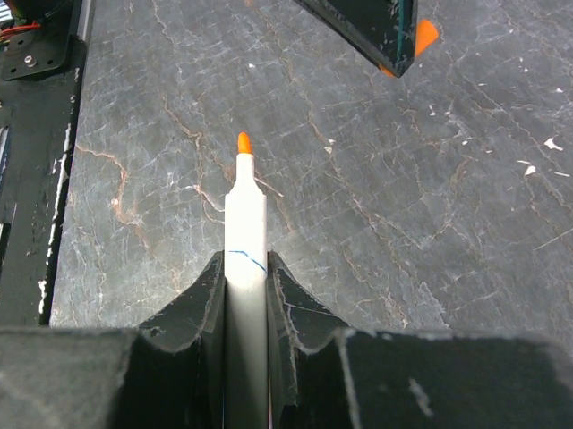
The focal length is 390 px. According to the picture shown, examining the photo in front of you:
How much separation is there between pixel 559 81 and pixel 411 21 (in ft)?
0.53

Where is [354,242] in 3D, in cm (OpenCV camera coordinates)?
(4.2, 1.8, 25.2)

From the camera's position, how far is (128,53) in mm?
357

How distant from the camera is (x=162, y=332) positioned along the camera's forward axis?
0.07 meters

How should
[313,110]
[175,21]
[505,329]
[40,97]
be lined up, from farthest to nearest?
1. [175,21]
2. [40,97]
3. [313,110]
4. [505,329]

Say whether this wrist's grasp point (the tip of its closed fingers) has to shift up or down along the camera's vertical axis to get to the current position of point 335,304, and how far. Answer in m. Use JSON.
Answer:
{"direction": "down", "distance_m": 0.037}

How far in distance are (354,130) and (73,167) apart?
0.23 meters

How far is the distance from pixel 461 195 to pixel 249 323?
19.9 centimetres

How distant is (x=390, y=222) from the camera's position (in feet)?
0.84

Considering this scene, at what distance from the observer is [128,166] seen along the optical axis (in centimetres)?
29.8

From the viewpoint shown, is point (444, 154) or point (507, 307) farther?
point (444, 154)

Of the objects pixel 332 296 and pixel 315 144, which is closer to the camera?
pixel 332 296

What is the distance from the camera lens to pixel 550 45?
30.1 centimetres

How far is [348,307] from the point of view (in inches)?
9.25

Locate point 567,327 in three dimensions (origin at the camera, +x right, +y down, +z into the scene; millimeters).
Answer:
(149, 60, 219)

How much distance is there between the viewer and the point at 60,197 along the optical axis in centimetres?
29.4

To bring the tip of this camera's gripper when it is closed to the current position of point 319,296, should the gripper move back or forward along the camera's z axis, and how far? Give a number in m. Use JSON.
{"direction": "forward", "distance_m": 0.091}

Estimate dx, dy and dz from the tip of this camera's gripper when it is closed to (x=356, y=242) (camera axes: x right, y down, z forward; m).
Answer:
(0.059, 0.001, 0.103)

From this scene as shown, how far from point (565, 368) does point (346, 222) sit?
0.736ft

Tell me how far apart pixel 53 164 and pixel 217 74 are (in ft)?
0.52

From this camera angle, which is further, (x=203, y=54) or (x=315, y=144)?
(x=203, y=54)

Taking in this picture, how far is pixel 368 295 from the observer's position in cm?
23.7

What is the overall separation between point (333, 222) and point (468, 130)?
0.376 ft

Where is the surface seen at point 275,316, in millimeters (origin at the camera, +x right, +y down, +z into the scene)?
(-3, 23, 86)

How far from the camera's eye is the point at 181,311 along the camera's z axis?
0.09 m

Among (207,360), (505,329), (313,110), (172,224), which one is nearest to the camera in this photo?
(207,360)

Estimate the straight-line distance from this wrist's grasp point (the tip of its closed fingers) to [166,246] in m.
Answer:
0.14
